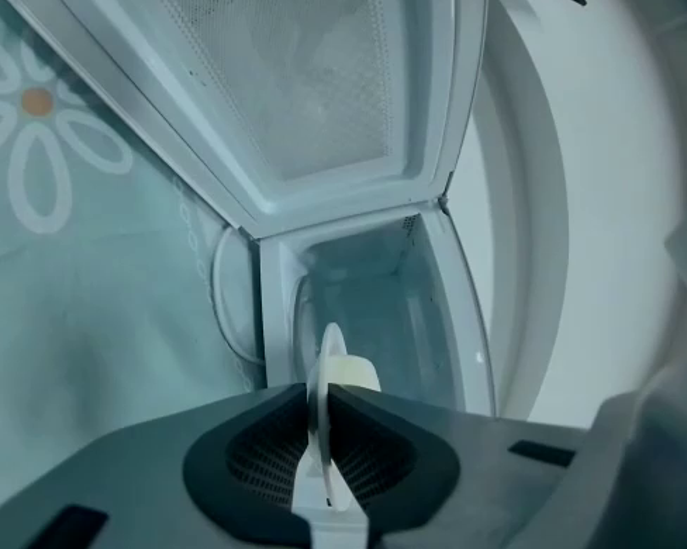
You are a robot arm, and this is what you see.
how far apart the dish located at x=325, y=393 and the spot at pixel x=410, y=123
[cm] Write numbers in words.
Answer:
Twenty centimetres.
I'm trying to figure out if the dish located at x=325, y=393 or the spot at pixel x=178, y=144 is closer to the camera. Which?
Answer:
The dish located at x=325, y=393.
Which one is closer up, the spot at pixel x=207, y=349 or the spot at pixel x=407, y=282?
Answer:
The spot at pixel x=207, y=349.
